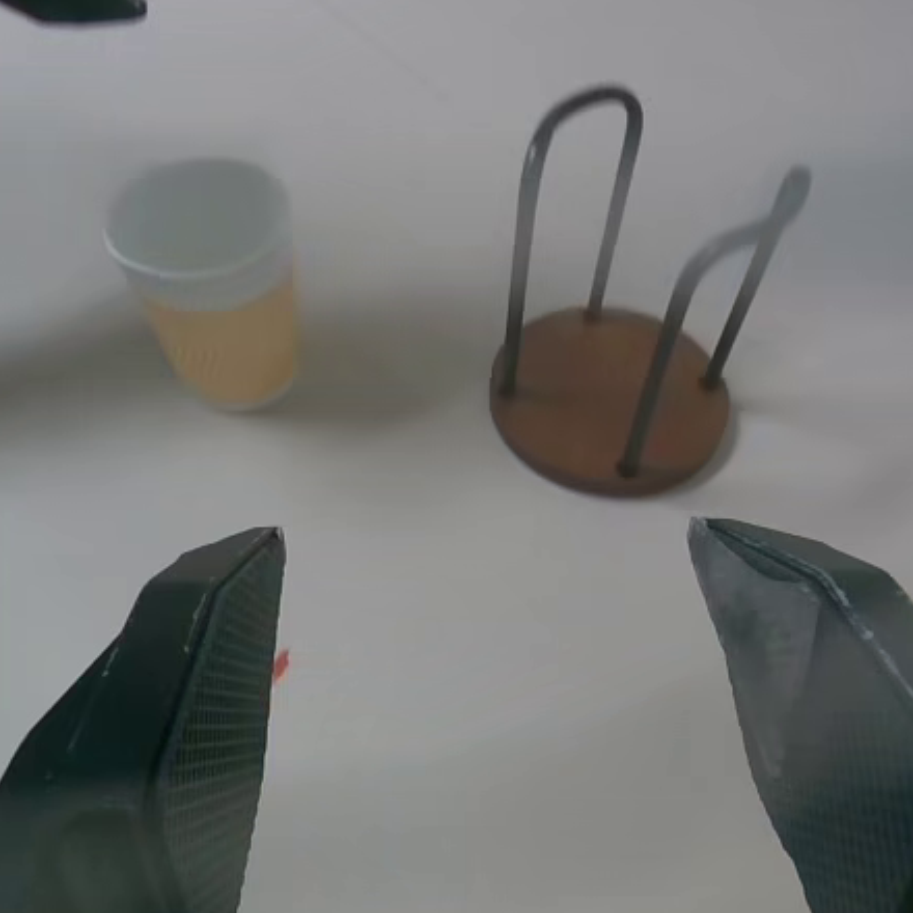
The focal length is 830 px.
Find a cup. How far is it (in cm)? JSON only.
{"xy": [210, 274], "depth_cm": 29.7}
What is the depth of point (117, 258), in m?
0.302
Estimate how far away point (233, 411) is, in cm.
35.7
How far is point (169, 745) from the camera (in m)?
0.062
